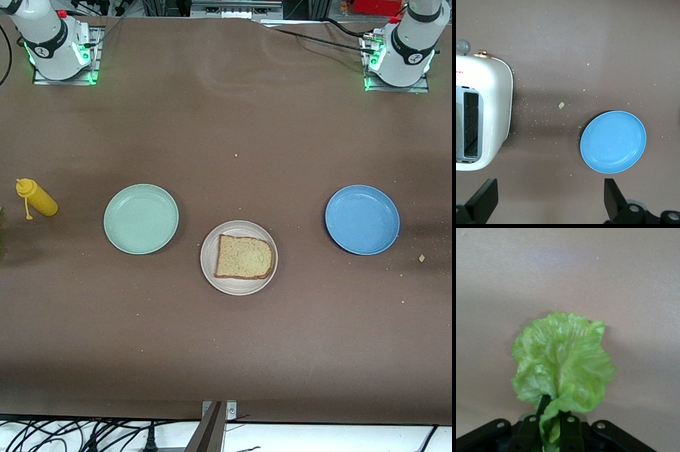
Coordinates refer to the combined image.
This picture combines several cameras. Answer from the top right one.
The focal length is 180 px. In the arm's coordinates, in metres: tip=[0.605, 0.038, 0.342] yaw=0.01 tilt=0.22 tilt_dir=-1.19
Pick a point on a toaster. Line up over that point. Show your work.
Toaster: pixel (466, 112)
Spot straight below the gripper: (548, 100)
Gap right in the picture ≈ -0.156 m
Gap up in the picture ≈ 0.017 m (measured in the arm's xy plane; from this camera angle, the point appears below the landing spot)
Picture right, in the arm's axes = (cos(yaw), sin(yaw)) = (cos(0.01), sin(0.01)) = (1.000, 0.010)
Picture up, in the arm's axes = (-sin(yaw), cos(yaw)) = (-0.010, 1.000)
Move = gap right · picture right + gap up · picture up = -0.156 · (1.000, 0.010) + 0.017 · (-0.010, 1.000) = (-0.156, 0.015) m
Target = tip + move = (0.605, 0.038) + (-0.156, 0.015) = (0.449, 0.053) m
Distance to move = √((-0.156)² + 0.015²) = 0.157 m
Lined up before moving (within 0.02 m)? 0.157 ≥ 0.02, so no
